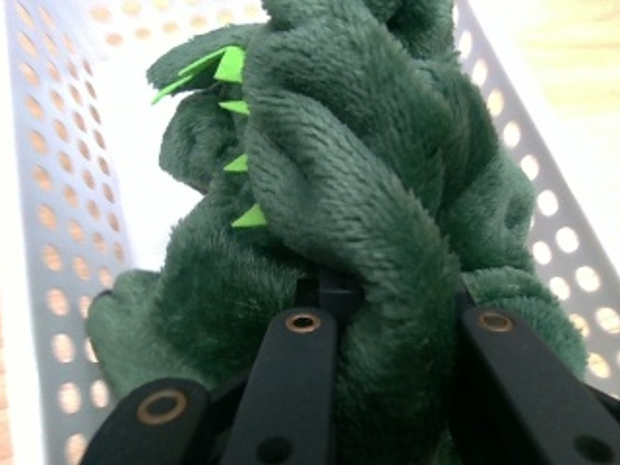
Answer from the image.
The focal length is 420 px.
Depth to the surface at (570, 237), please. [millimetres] 134
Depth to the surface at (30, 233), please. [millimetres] 126
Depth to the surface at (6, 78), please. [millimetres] 138
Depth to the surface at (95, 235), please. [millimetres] 167
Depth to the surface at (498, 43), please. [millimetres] 145
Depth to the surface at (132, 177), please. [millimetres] 206
